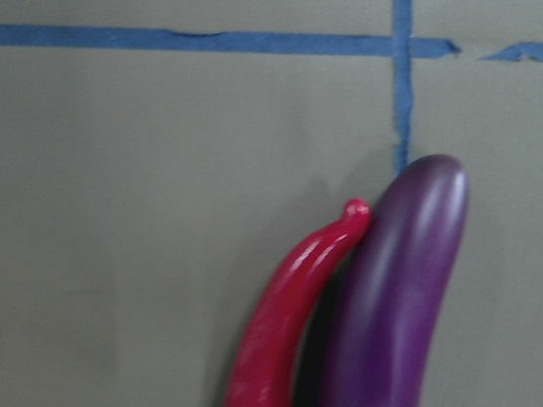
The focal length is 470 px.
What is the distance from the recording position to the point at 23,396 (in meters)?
0.200

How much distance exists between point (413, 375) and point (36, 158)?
0.601 ft

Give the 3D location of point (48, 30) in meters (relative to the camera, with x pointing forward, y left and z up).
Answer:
(0.216, 0.101, 0.078)

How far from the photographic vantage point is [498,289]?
220mm

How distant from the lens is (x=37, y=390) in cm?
20.1

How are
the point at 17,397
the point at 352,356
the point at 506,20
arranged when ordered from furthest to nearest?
1. the point at 506,20
2. the point at 17,397
3. the point at 352,356

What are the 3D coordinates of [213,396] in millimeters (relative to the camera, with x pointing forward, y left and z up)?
(206, 26, -86)

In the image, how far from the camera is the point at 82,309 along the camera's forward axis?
20.6 cm

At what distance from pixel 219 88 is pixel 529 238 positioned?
0.163 meters

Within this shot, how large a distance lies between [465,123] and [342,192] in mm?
69

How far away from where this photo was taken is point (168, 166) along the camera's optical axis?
0.705ft

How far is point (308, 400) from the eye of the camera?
8.04 inches

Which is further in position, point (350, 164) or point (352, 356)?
point (350, 164)

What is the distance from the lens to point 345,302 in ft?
0.607

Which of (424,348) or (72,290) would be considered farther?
(72,290)

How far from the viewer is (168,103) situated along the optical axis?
0.217 m

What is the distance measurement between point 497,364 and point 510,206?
0.075m

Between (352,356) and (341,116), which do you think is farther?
(341,116)

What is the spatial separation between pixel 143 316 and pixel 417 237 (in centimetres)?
12.2

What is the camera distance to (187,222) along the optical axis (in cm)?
21.3

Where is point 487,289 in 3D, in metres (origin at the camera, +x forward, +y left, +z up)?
(0.220, -0.102, -0.040)

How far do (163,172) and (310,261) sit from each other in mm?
79

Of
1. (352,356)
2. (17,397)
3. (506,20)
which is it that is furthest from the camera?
(506,20)
